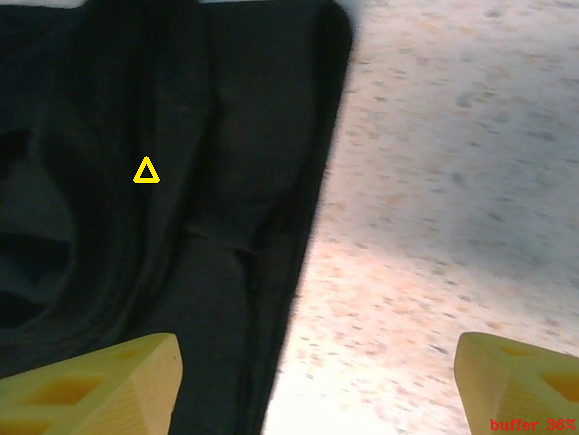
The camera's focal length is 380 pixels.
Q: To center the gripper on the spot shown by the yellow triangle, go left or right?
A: For alignment with the spot shown by the yellow triangle, the direction of travel is left.
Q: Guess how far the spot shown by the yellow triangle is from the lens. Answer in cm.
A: Measured from the camera, the spot shown by the yellow triangle is 17.9 centimetres away.
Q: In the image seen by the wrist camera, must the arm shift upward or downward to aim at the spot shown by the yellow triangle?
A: The gripper, to aim squarely at the spot shown by the yellow triangle, must move in the image up.
